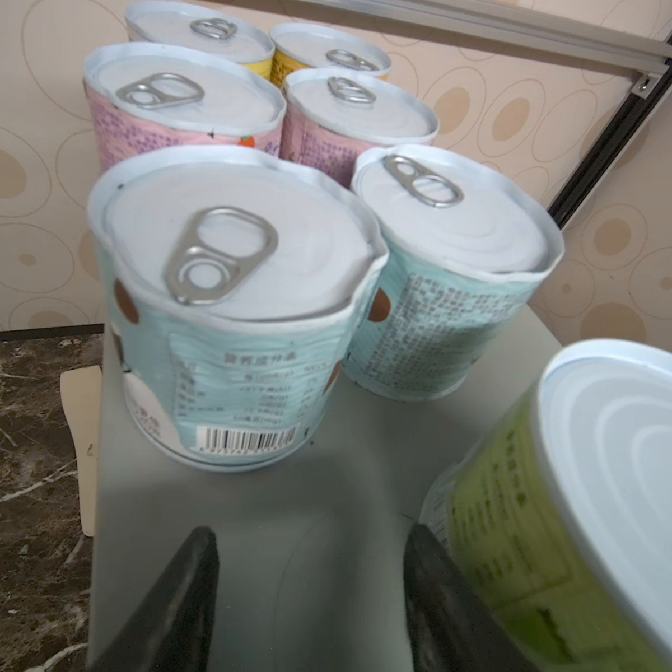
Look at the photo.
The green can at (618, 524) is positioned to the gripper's right.
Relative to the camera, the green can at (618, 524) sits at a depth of 0.07 metres.
